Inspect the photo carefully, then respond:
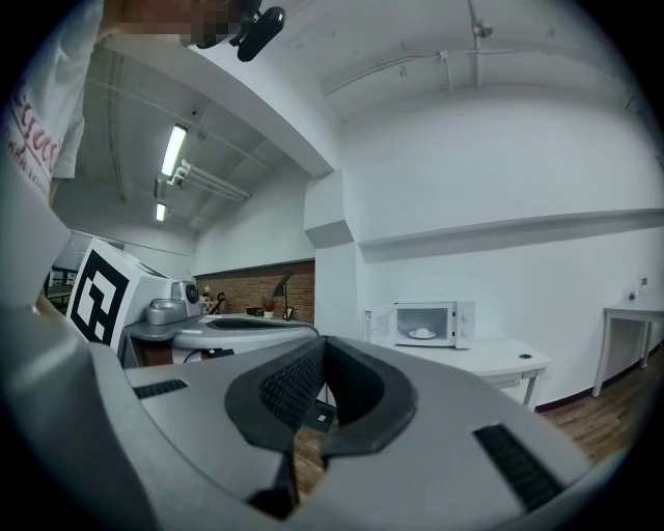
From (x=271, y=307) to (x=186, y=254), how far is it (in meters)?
5.046

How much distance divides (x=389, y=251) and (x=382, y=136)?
3.836ft

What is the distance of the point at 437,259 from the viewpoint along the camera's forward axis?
3.388ft

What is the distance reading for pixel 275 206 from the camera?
2.043m

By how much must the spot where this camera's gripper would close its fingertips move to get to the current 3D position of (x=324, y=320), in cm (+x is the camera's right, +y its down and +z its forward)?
(-4.1, 45.1, 114.7)

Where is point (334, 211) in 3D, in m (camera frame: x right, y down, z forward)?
(0.037, -0.391, 1.199)

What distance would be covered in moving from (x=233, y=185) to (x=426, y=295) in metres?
3.560

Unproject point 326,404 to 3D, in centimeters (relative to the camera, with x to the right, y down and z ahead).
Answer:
(-3.0, 121.0, 103.4)

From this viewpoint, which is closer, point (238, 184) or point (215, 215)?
point (238, 184)

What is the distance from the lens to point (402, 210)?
1.088m

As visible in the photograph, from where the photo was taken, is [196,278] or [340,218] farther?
[196,278]

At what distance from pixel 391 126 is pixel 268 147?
1.748m

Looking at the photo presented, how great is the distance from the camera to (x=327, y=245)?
1362 mm

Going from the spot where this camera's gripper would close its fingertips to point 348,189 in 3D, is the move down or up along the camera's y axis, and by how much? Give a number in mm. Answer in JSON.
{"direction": "up", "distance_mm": 656}

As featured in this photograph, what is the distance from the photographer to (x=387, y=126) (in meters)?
1.265

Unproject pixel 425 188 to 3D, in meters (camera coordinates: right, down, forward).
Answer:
(0.721, -0.545, 1.009)

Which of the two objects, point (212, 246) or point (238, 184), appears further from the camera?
point (212, 246)

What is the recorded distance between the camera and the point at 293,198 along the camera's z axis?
1862 millimetres

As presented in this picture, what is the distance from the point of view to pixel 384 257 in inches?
49.68

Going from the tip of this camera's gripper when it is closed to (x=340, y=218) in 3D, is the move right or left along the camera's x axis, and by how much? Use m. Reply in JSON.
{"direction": "right", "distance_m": 0.089}

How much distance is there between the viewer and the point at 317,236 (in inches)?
52.84

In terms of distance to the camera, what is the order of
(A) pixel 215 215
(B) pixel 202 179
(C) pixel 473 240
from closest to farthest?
(C) pixel 473 240
(B) pixel 202 179
(A) pixel 215 215

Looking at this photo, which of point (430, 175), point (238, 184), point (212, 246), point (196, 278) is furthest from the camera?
point (196, 278)

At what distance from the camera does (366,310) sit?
0.581 m

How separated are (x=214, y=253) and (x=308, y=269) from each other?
290.4 cm

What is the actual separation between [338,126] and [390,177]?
1.089 metres

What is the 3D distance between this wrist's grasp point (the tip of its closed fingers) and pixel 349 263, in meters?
1.130
